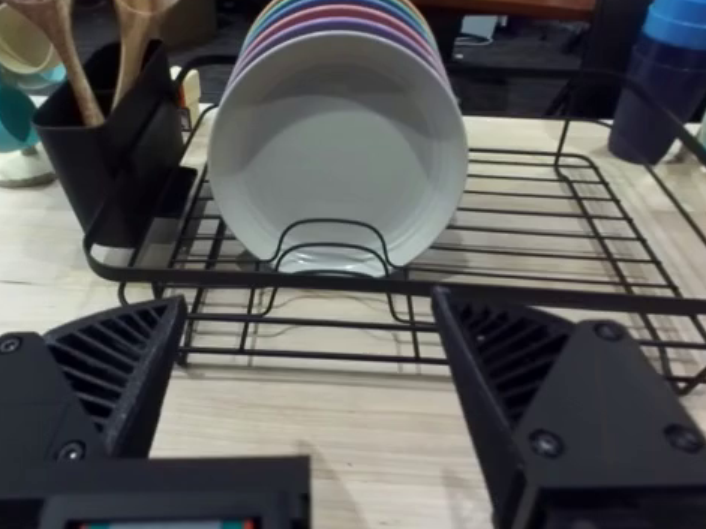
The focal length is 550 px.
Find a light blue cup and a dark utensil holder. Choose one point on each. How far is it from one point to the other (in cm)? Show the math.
Light blue cup: pixel (679, 33), depth ≈ 46.9 cm
Dark utensil holder: pixel (126, 183), depth ≈ 36.8 cm
Offset across the image ≈ 46.3 cm
Depth offset = 46.9 - 36.8 = 10.1 cm
Total distance = √(offset across the image² + depth offset²) = √(46.3² + 10.1²) = 47.4 cm
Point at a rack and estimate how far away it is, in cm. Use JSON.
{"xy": [546, 246], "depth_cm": 44.8}
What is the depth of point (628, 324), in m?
0.382
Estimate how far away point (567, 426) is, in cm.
11.4
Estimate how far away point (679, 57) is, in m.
0.477
